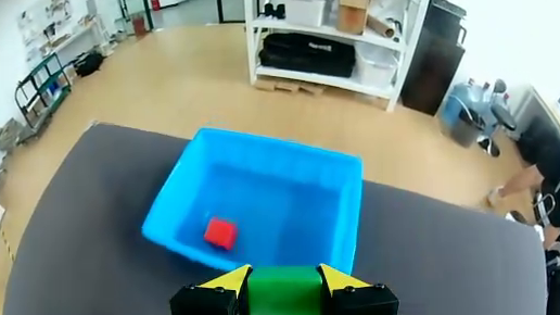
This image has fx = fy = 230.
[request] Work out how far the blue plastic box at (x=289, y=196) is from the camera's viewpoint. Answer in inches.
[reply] 13 inches
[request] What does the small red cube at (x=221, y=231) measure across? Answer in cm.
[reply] 4 centimetres
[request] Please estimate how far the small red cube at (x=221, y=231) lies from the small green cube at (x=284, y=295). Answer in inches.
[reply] 7 inches
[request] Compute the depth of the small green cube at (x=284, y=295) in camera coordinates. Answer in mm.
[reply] 92 millimetres
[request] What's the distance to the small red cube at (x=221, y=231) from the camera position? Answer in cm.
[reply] 26 centimetres
